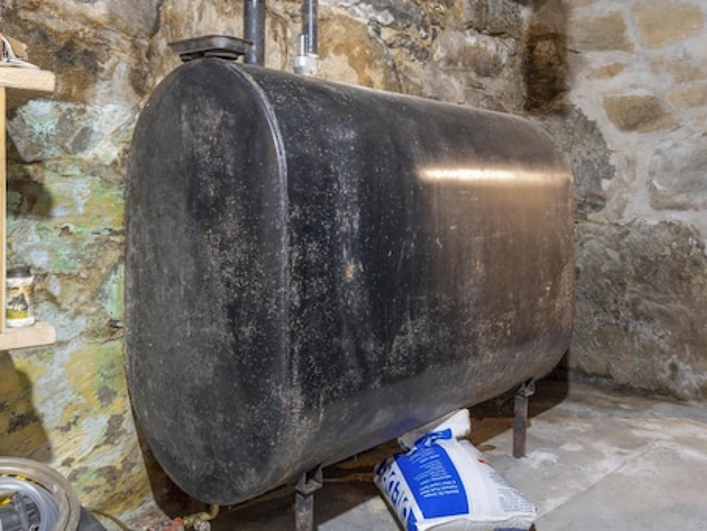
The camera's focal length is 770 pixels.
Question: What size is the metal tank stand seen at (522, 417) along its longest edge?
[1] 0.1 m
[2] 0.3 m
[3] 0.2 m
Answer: 2

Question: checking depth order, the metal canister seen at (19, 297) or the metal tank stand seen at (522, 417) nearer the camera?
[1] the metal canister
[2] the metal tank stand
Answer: 1

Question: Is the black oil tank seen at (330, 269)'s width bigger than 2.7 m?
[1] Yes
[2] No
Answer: 2

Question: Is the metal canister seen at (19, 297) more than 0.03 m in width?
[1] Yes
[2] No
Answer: 1

